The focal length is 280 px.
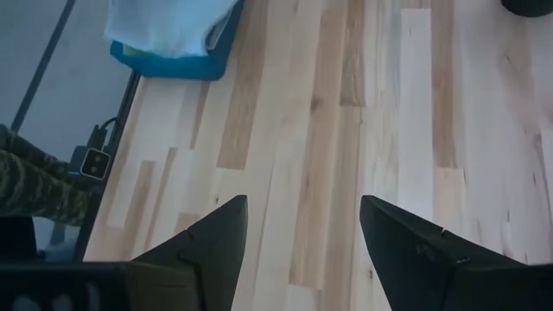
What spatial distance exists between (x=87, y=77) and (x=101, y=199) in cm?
156.8

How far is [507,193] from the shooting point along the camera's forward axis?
0.351 meters

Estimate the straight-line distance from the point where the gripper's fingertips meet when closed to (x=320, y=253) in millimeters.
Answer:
286

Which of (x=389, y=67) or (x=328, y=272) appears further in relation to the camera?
(x=389, y=67)

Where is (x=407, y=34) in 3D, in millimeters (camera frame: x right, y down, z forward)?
(208, -195, 445)

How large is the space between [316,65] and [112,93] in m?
0.367

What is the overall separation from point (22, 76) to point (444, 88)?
2326 mm

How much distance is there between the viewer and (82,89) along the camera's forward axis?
1.633m

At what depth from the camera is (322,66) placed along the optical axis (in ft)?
1.491

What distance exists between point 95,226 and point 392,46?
21.64 inches

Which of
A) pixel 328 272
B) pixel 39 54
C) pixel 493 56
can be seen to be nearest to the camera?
pixel 328 272

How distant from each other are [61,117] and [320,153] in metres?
1.780

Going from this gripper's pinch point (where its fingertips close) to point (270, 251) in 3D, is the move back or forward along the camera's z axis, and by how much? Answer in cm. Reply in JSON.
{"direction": "forward", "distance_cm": 27.2}

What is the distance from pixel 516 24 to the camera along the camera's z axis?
0.418m

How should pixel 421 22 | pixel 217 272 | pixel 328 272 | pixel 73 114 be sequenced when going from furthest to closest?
1. pixel 73 114
2. pixel 421 22
3. pixel 328 272
4. pixel 217 272

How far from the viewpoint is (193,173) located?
436 millimetres

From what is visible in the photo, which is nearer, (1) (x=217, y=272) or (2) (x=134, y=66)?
(1) (x=217, y=272)

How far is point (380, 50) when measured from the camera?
1.459 ft

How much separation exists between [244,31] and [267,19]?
47mm

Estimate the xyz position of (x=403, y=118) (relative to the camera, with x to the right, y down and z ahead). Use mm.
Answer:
(183, -56, 404)

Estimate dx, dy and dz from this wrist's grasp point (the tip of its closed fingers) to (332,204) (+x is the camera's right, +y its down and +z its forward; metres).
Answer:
(0.065, 0.046, 0.276)

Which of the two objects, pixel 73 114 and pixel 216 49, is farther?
pixel 73 114

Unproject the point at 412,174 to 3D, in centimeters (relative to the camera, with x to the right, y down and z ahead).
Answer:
(18.4, 2.4, 37.8)

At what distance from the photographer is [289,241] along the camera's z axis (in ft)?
1.249

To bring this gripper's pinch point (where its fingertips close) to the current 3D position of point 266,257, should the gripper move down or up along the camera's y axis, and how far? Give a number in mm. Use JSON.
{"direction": "down", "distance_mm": 118}

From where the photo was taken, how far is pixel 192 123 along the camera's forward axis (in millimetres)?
464

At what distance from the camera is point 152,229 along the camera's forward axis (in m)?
0.420
